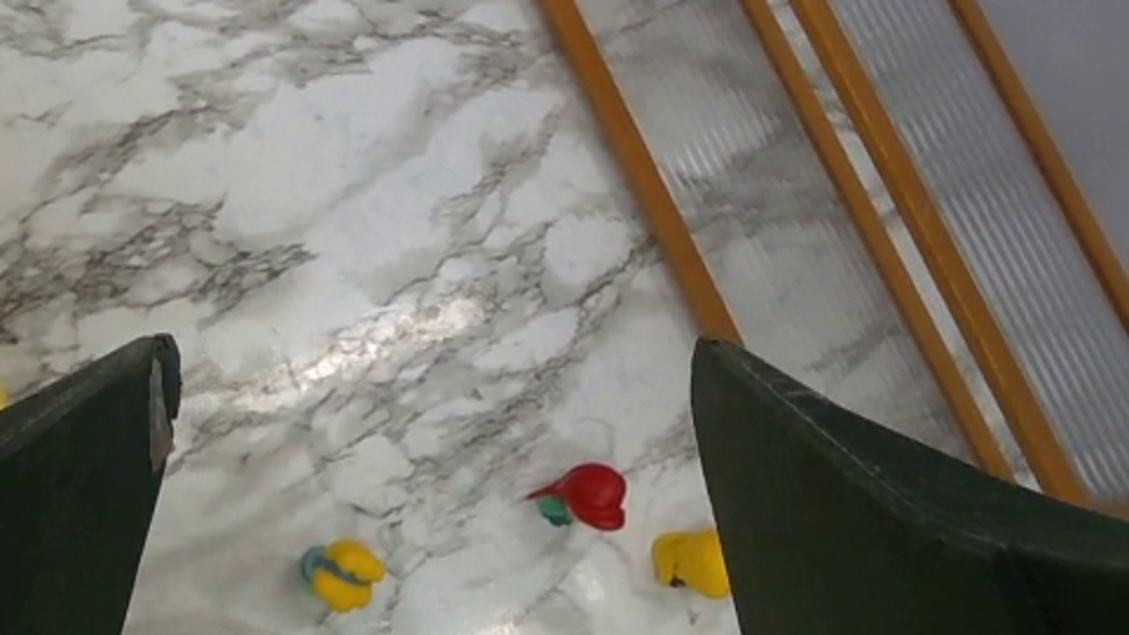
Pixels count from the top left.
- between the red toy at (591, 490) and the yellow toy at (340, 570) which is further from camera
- That's the red toy.
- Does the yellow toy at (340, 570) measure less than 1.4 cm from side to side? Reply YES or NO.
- NO
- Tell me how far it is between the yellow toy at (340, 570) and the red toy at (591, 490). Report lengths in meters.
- approx 0.14 m
